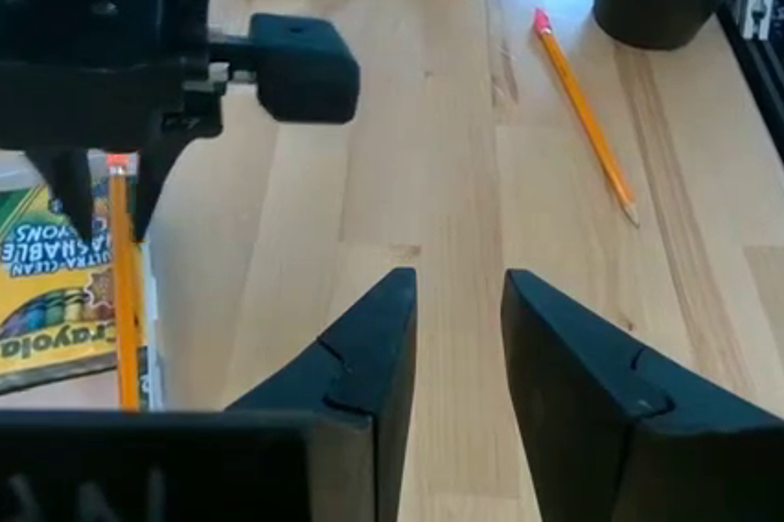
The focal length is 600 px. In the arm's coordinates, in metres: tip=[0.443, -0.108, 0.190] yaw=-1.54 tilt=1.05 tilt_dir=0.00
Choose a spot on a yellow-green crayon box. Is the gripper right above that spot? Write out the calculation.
Yellow-green crayon box: at (46, 304)
Going straight down, the gripper lands: below the image
Error right in the image ≈ -0.168 m
Error up in the image ≈ 0.080 m
Image right, in the arm's axes = (cos(yaw), sin(yaw)) = (cos(-1.54), sin(-1.54)) = (0.031, -1.000)
Image up, in the arm's axes = (-sin(yaw), cos(yaw)) = (1.000, 0.031)
Move = error right · image right + error up · image up = -0.168 · (0.031, -1.000) + 0.080 · (1.000, 0.031) = (0.075, 0.170) m
Goal = tip + move = (0.443, -0.108) + (0.075, 0.170) = (0.518, 0.062) m
Length of the move = √(0.075² + 0.170²) = 0.186 m
Lined up (within 0.02 m)? 0.186 ≥ 0.02, so no
